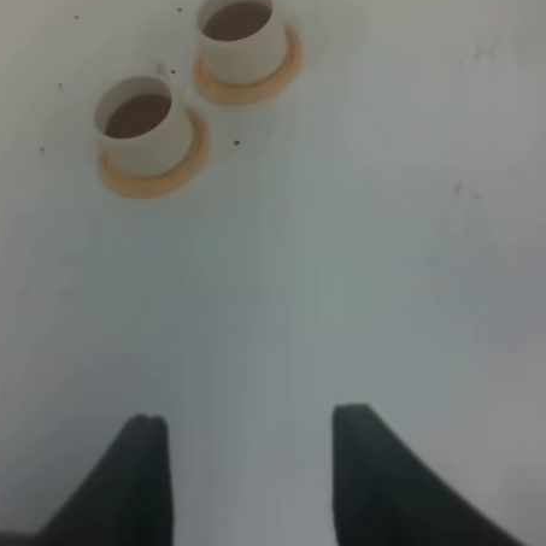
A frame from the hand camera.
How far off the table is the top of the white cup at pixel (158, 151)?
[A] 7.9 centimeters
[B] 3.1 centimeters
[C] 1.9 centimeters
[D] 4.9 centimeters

[D]

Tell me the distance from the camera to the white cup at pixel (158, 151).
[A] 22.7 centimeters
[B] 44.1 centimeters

[B]

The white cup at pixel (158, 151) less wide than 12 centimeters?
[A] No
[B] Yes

[B]

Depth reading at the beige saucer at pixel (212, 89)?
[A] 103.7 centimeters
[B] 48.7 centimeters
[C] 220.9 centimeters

[B]

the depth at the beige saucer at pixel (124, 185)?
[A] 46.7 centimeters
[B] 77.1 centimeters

[A]

